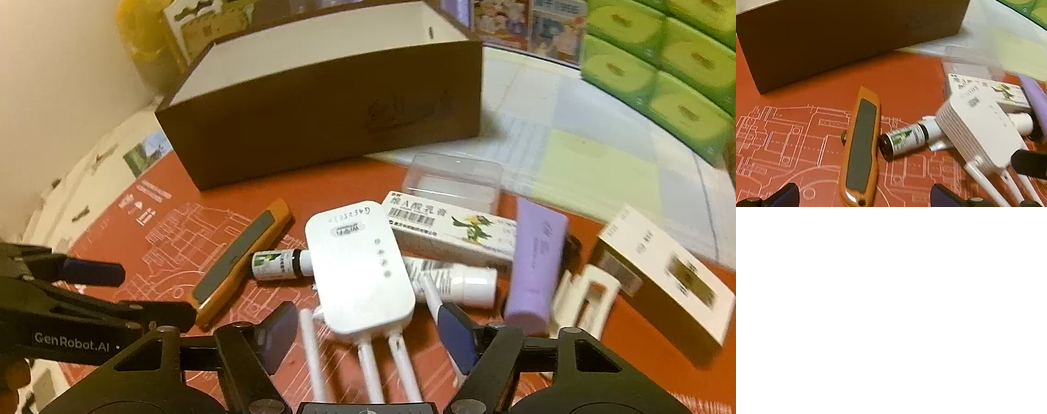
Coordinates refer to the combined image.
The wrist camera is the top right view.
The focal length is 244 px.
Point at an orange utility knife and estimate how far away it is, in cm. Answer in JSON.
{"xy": [860, 149], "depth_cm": 22.9}
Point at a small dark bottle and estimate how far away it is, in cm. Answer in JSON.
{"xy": [905, 141], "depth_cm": 23.2}
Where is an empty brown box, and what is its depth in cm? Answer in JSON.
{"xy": [852, 15], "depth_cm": 25.8}
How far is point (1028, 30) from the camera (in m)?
0.435
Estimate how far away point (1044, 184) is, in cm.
23.0
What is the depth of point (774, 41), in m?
0.235
